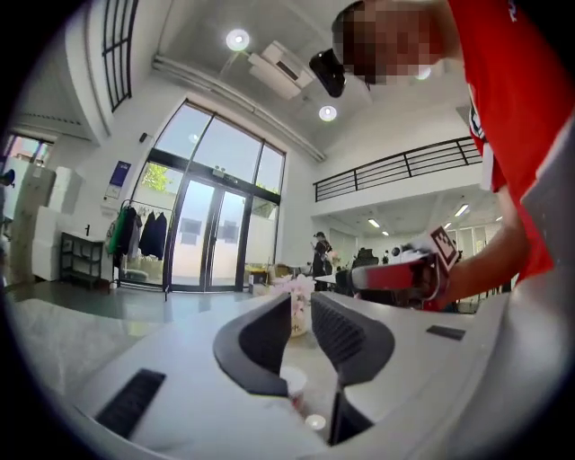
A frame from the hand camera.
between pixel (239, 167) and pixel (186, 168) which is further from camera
Pixel (239, 167).
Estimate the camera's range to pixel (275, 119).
3.08 metres.
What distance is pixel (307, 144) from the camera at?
3.96 metres.
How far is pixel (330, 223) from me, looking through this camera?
4.96 metres.
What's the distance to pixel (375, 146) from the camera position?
3.15 metres.
